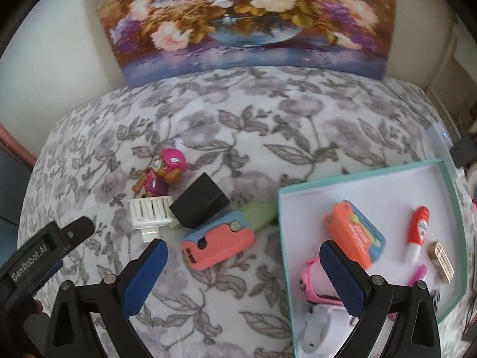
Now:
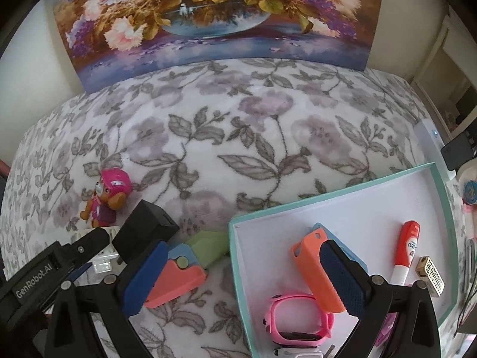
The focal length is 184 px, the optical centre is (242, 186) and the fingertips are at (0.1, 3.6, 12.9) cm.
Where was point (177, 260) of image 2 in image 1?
[230, 224]
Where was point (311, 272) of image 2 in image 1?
[342, 237]
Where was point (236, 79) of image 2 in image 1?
[274, 84]
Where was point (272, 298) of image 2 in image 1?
[308, 261]
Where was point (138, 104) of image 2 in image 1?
[186, 99]
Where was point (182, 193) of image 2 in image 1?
[234, 173]
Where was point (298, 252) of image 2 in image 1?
[330, 220]
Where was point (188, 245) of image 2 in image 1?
[241, 212]
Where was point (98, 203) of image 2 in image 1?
[153, 177]
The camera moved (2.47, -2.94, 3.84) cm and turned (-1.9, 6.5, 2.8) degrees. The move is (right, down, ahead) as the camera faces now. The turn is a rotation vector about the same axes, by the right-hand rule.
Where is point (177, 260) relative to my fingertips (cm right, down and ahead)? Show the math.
Same point in image 1: (230, 224)
Lens distortion: too large to triangulate
Depth ≈ 13.7 cm
Right of the camera ≈ -5.4 cm
Down from the camera ≈ 6.2 cm
From the fingertips = (right, down, depth) - fingertips = (-5.4, 6.2, 13.7) - (0.1, 3.6, 12.9) = (-5.5, 2.6, 0.8) cm
Would the fingertips close on that exact spot? no
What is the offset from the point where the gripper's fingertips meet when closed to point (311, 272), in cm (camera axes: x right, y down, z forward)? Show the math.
Same point in image 1: (342, 237)
Lens distortion: too large to triangulate
Depth ≈ 11.9 cm
Right of the camera ≈ 5.1 cm
Down from the camera ≈ 6.4 cm
From the fingertips = (right, down, depth) - fingertips = (5.1, 6.4, 11.9) - (0.1, 3.6, 12.9) = (5.0, 2.8, -1.0) cm
Would the fingertips close on that exact spot? no
